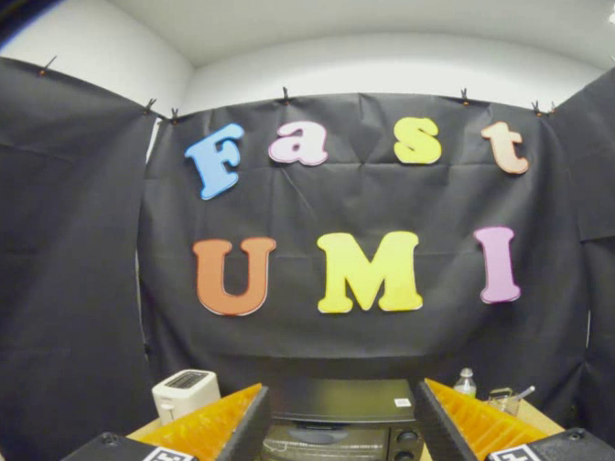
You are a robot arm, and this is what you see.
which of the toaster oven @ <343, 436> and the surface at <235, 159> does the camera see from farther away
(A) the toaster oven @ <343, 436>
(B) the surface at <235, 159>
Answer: (B) the surface at <235, 159>
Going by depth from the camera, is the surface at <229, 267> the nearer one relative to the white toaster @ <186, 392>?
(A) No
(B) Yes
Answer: (A) No
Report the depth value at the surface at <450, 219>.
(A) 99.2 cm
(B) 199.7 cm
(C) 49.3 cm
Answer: (A) 99.2 cm
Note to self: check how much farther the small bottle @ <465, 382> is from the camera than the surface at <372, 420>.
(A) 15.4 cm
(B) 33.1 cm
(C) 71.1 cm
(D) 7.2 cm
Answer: (A) 15.4 cm
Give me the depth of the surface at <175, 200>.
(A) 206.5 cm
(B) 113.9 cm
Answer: (B) 113.9 cm
